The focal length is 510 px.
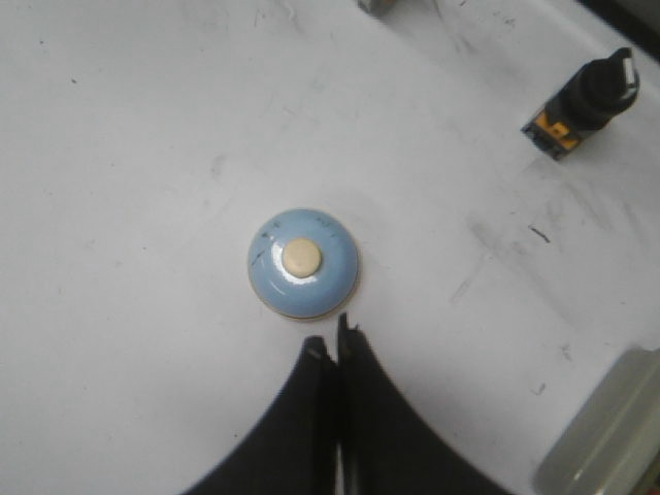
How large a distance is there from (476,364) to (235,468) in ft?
0.790

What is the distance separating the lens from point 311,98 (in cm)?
30.4

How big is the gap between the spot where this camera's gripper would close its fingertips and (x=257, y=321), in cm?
17.4

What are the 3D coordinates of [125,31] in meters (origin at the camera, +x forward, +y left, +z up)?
(0.306, 0.121, 0.122)

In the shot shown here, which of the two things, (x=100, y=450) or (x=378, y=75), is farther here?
(x=378, y=75)

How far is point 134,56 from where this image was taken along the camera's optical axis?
30.4 cm

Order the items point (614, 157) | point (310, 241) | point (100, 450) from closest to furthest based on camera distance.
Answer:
1. point (310, 241)
2. point (100, 450)
3. point (614, 157)

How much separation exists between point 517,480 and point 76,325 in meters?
0.253

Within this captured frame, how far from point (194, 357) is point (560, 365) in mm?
203

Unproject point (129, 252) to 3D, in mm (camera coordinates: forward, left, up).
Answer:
(288, 111, -9)

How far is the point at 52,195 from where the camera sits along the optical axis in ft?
0.954

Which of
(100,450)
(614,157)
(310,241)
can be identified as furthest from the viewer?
(614,157)

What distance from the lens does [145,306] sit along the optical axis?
28.4 centimetres

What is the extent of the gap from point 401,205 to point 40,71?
22.6cm

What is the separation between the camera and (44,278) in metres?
0.284

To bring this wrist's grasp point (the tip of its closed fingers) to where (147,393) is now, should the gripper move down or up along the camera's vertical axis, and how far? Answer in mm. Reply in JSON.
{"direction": "down", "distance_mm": 54}

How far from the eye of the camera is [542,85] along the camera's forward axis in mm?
308

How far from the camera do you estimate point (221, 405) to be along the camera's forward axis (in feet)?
0.910

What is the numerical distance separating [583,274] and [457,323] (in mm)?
78

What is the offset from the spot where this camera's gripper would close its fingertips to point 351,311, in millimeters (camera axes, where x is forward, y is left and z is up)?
(170, -11, -11)

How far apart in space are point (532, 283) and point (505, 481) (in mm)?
108

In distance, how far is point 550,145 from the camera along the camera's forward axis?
0.293m

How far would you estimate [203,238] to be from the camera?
0.952ft

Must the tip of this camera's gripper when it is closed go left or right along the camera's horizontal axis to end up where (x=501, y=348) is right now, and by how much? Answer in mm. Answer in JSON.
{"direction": "right", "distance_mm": 95}

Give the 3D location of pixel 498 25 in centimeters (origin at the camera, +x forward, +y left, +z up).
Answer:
(31.3, -10.5, 12.8)

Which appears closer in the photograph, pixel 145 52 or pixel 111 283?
pixel 111 283

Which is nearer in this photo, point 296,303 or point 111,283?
point 296,303
